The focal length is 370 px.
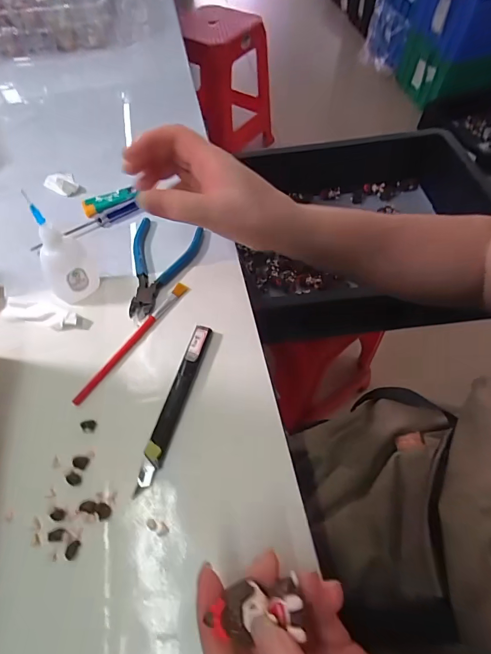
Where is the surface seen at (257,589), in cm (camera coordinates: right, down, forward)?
(0.3, 12.8, 18.2)

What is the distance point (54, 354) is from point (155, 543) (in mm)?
179

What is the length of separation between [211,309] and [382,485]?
22.9 centimetres

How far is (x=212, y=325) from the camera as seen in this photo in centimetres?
33.4

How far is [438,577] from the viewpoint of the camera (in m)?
0.297

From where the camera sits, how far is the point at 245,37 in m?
1.327

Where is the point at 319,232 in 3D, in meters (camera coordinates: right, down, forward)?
(0.055, -0.076, 0.316)

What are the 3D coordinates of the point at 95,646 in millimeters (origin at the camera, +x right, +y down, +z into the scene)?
(-92, 192, 211)

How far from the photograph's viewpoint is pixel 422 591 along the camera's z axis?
0.295m

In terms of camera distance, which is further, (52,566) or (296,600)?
(52,566)

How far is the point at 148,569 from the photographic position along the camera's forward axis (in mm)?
235

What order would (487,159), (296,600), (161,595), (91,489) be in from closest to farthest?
1. (296,600)
2. (161,595)
3. (91,489)
4. (487,159)

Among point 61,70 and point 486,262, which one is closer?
point 486,262

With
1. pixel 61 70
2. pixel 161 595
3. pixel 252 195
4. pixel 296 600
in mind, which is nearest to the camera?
pixel 296 600

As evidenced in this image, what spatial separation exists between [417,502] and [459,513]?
9.9 cm

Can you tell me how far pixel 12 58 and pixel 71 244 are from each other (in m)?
0.551

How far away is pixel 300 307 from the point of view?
0.585 m

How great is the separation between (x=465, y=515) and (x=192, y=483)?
175 millimetres

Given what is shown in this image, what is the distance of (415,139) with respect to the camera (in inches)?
32.26

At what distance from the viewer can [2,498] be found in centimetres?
25.2

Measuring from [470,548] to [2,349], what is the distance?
1.250 ft

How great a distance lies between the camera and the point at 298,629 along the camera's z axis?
6.66 inches
